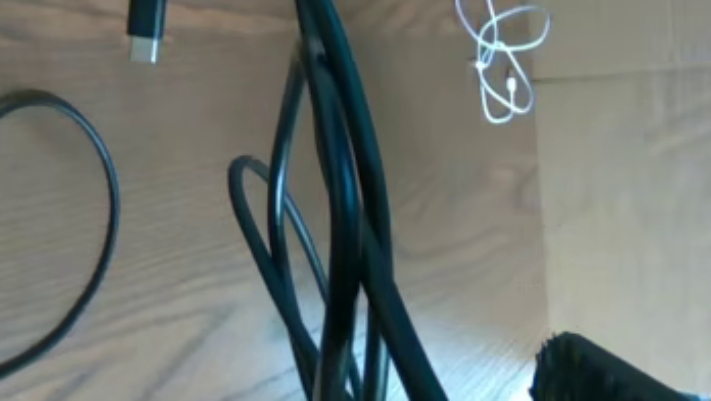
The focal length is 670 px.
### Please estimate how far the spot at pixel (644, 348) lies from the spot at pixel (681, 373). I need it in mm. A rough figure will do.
roughly 47 millimetres

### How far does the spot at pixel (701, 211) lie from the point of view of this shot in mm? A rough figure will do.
roughly 863 millimetres

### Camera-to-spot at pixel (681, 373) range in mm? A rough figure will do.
roughly 918 millimetres

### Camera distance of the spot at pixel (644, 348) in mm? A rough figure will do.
roughly 935 millimetres

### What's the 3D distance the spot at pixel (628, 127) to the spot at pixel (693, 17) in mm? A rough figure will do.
roughly 148 millimetres

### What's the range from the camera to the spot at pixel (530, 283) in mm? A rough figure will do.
roughly 934 millimetres

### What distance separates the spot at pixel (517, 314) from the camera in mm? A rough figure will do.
roughly 899 millimetres

